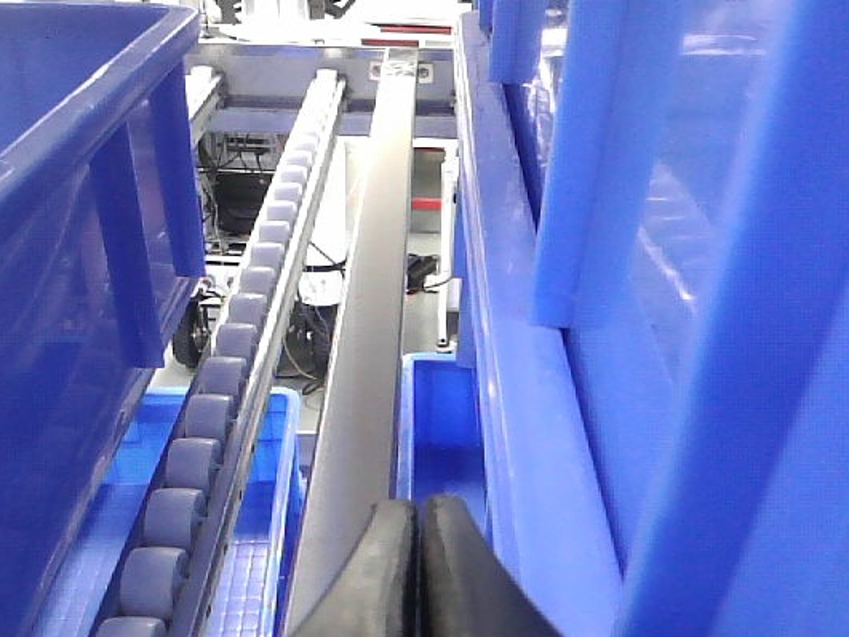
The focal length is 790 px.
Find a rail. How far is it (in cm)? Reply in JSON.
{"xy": [368, 320], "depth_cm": 51.4}
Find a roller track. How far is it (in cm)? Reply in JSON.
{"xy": [210, 434], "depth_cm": 43.6}
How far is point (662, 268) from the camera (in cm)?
19.0
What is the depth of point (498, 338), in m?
0.208
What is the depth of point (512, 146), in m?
0.340
